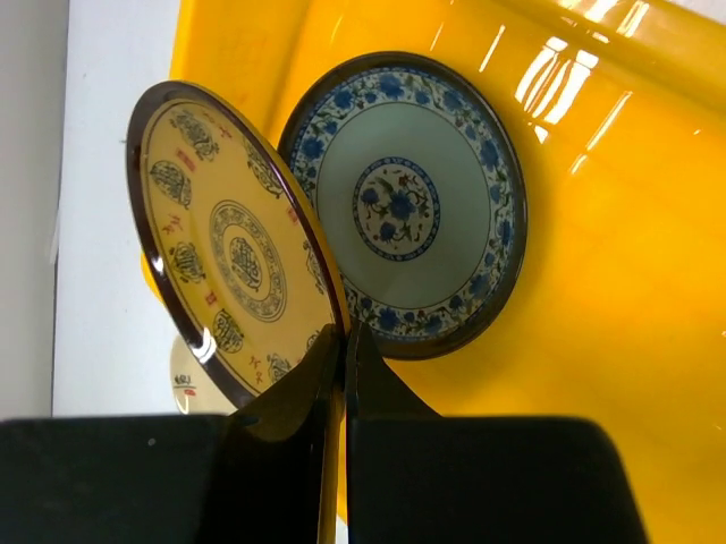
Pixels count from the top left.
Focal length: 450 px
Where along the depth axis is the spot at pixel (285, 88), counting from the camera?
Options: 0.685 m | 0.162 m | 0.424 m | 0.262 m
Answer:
0.262 m
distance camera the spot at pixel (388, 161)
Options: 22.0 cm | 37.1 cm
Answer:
22.0 cm
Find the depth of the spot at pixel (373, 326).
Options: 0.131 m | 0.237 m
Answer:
0.237 m
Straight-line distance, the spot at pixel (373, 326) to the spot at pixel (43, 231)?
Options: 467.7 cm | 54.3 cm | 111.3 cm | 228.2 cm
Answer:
54.3 cm
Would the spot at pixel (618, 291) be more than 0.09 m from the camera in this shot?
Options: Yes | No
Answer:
Yes
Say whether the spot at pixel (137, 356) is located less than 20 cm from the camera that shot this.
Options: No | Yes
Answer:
No
